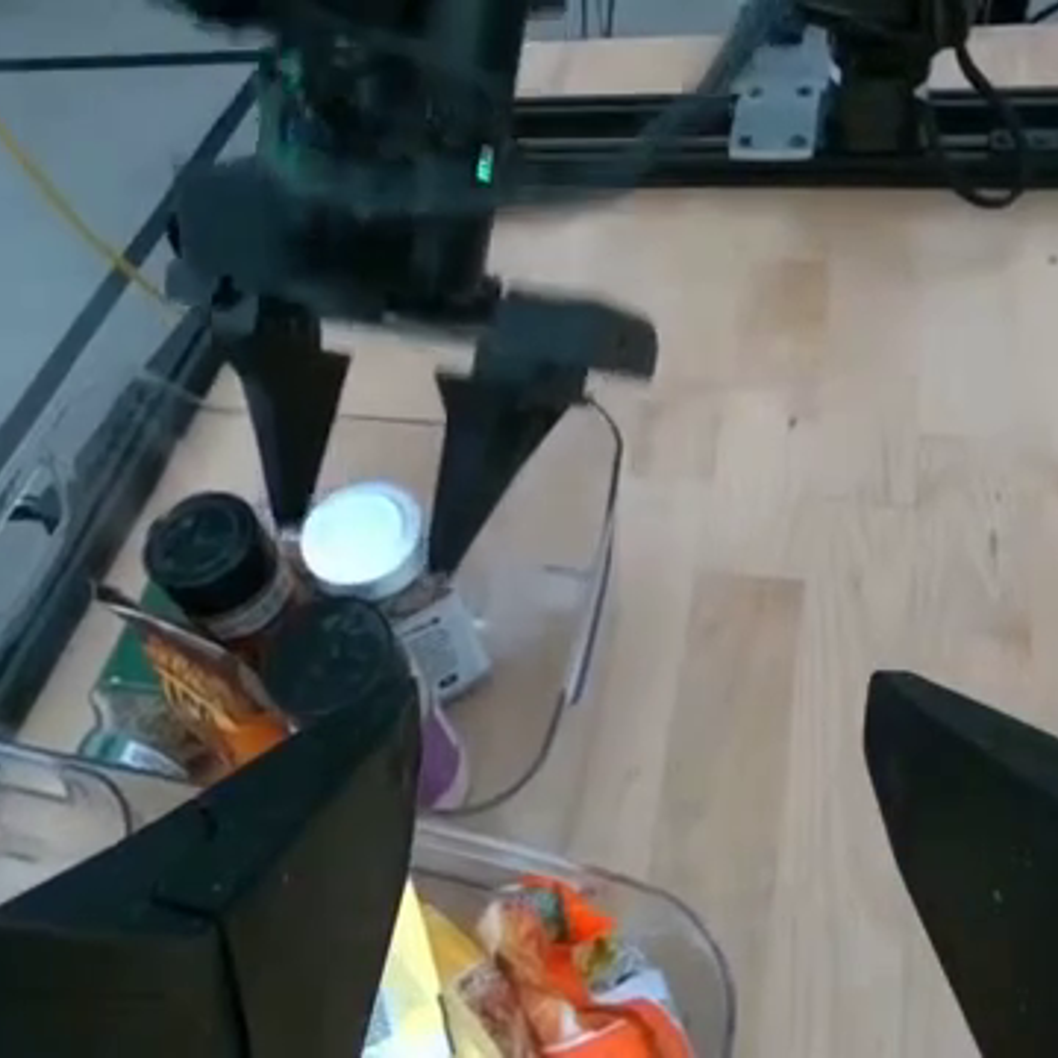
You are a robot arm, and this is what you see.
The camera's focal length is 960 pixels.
Do you know how wide the dark cap at pixel (x=210, y=559) is?
Roughly 4 cm.

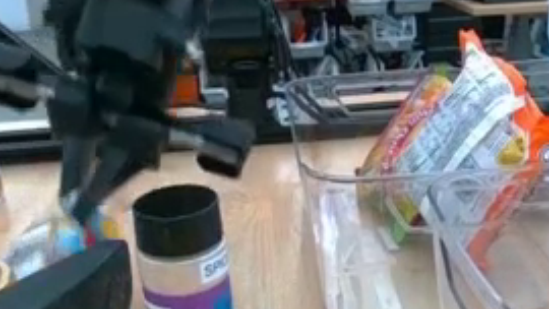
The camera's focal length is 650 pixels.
Do you know how wide the black lid at pixel (x=175, y=210) is?
Roughly 4 cm.

